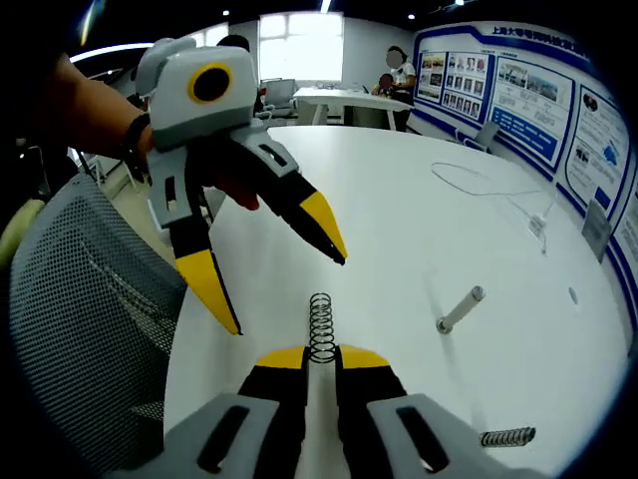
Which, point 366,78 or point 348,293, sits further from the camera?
point 366,78

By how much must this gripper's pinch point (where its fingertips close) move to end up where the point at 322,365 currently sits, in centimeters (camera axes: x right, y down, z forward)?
(-0.4, 2.7, 1.3)

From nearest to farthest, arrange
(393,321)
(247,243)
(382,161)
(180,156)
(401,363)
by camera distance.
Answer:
(180,156)
(401,363)
(393,321)
(247,243)
(382,161)

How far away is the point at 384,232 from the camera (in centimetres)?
24.4

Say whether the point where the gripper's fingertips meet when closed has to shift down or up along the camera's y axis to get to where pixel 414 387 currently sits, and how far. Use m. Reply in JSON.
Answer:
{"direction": "down", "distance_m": 0.046}

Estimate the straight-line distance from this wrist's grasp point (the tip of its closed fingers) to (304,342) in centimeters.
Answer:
3.4

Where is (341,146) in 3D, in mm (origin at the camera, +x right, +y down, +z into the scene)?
(44, -236, 453)

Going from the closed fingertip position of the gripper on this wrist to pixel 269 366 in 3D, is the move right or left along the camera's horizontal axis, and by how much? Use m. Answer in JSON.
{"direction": "left", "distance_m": 0.026}

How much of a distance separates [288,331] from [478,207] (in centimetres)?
37.5

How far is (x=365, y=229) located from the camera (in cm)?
24.6

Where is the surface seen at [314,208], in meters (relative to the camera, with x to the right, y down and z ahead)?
(-0.005, -0.025, 0.132)

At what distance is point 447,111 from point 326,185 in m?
3.564

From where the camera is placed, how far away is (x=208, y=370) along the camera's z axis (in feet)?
0.414

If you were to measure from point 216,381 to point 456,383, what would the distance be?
0.629 feet

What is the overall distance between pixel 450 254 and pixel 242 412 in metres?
0.253

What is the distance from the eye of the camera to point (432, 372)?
0.130 meters

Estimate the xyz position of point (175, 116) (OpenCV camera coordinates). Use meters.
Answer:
(-0.088, -0.078, 0.084)

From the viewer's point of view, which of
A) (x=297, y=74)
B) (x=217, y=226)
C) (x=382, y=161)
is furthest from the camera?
(x=297, y=74)

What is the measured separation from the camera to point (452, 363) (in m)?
0.133

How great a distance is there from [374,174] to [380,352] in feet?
0.984

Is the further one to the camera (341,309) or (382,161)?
(382,161)

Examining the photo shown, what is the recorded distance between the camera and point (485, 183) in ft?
1.297

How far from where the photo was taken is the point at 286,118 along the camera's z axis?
264.2 centimetres

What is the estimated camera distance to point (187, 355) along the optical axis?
0.432ft

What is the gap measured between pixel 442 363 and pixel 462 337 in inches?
1.38

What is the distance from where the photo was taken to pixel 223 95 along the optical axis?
9.5cm

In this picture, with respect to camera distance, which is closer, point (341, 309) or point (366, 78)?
point (341, 309)
